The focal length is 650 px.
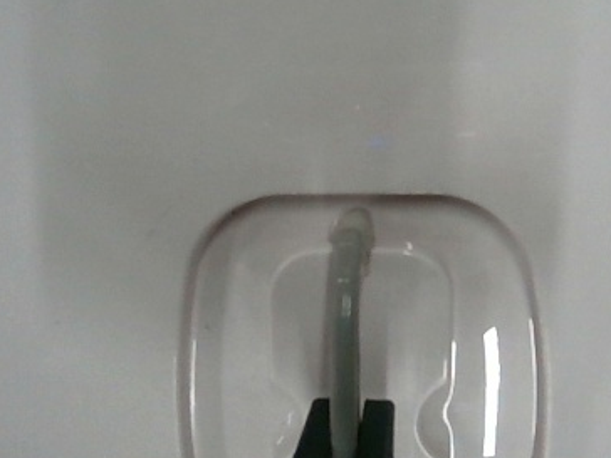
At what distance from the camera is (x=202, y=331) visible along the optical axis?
19.7cm

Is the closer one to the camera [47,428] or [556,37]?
[556,37]

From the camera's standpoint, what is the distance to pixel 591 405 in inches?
7.14

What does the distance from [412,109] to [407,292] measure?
5.1 cm

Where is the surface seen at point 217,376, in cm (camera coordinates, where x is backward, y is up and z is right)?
(-19.8, -4.4, -2.5)

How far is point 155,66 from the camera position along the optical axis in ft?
0.599

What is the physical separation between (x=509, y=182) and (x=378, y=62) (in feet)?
0.158

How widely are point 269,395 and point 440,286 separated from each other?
2.34 inches

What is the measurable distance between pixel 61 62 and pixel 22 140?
0.96 inches

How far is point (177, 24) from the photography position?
17.9 centimetres

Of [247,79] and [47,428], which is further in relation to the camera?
[47,428]

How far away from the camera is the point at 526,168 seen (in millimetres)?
172

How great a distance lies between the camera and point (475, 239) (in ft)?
0.590

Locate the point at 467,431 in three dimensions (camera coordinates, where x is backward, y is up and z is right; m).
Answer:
(-0.189, -0.060, 0.048)

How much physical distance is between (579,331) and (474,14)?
94 millimetres

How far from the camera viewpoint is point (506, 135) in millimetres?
171

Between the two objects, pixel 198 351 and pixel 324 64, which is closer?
pixel 324 64

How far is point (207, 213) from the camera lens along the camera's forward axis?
18.9cm

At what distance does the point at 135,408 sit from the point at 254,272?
0.055m

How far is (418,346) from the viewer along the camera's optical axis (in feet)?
0.611

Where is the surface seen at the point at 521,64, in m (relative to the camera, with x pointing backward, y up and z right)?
(-0.167, 0.044, 0.057)
